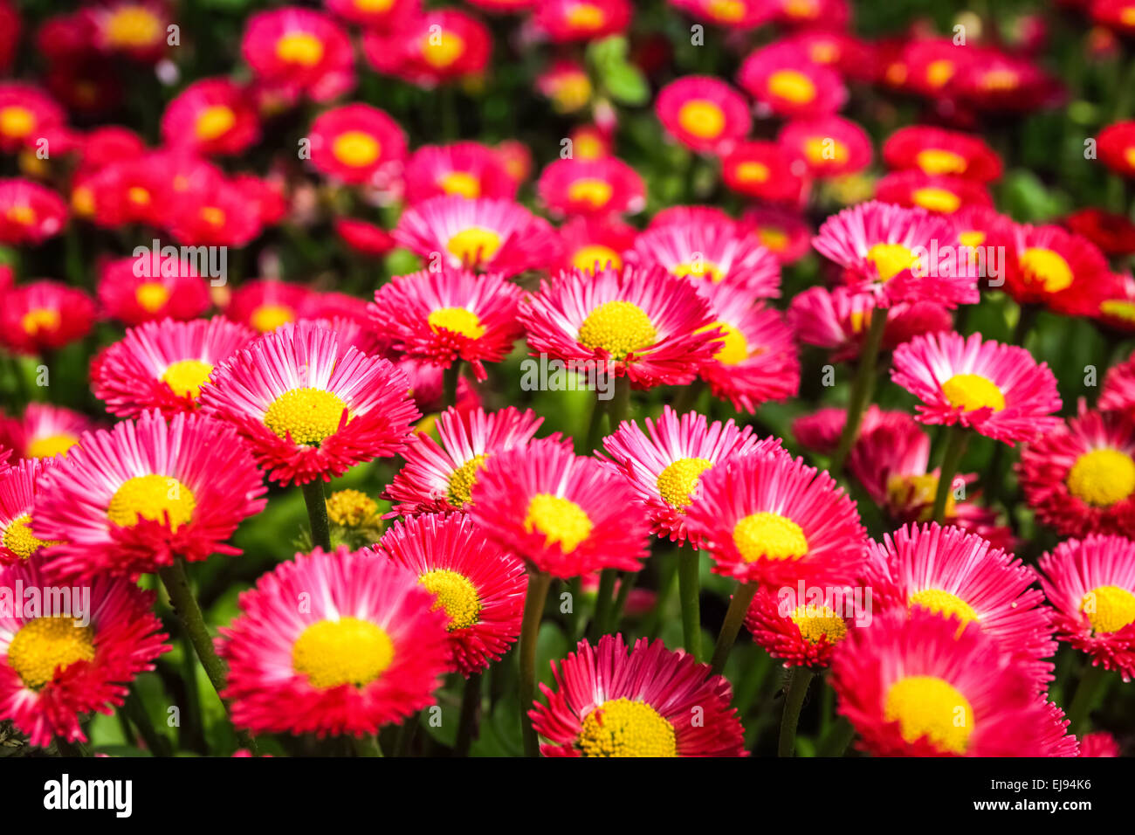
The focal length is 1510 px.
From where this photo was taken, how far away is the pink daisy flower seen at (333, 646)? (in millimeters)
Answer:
Close to 233 millimeters.
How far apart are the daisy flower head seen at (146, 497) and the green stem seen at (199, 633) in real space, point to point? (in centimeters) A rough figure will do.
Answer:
Around 3 centimeters.
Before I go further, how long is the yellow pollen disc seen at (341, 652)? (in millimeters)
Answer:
around 16 millimeters
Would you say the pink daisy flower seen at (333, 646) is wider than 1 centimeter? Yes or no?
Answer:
Yes
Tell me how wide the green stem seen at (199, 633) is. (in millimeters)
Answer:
Looks like 3 millimeters.
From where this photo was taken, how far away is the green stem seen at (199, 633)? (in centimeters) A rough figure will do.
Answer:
I'd say 26 centimeters.
